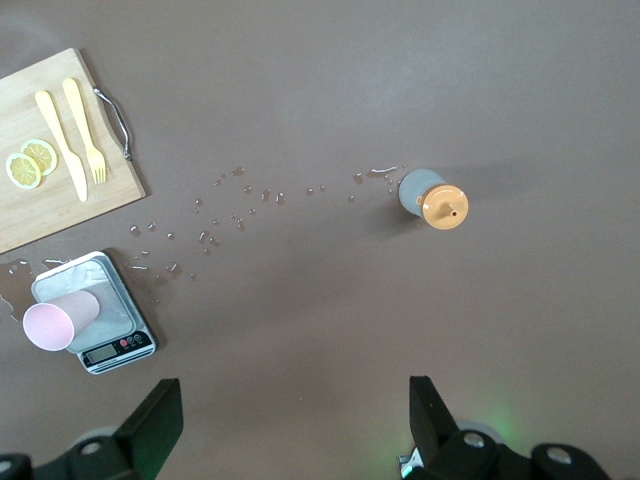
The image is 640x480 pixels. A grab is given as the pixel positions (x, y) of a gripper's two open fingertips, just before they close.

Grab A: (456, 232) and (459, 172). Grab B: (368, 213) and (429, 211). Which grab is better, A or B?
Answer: A

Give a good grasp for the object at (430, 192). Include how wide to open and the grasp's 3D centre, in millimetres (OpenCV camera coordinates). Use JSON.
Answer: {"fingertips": [[422, 228], [457, 178]], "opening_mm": 73, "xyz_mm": [144, -46, 475]}

